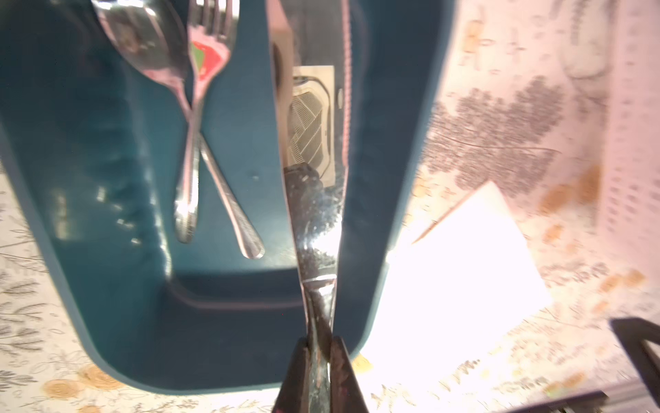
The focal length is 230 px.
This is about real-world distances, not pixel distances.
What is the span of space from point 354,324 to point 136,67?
0.189 meters

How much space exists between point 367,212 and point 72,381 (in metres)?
0.310

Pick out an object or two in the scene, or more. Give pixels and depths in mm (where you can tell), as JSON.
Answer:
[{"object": "thin white paper napkin", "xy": [464, 279], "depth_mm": 238}, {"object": "slim silver metal knife", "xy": [317, 229]}]

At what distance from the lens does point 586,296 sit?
0.287 m

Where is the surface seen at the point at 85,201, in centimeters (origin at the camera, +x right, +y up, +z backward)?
(-11.6, 0.7, -11.3)

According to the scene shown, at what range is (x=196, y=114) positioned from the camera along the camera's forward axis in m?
0.140

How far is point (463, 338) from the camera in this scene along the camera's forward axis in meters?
0.279

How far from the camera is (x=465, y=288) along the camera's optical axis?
0.244 m

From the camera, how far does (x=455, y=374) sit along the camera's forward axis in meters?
0.314

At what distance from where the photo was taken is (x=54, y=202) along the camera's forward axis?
0.099 metres

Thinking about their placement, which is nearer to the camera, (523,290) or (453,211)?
(453,211)

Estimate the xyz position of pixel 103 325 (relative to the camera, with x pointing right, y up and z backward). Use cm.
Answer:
(-12.2, -5.7, -12.9)

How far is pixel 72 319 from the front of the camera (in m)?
0.115

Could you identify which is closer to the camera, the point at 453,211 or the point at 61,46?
the point at 61,46

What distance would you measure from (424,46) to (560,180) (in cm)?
21.1

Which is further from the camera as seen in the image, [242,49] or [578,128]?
[578,128]

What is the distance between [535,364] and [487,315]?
16.4 centimetres

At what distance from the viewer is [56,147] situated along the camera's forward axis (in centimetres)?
9.7
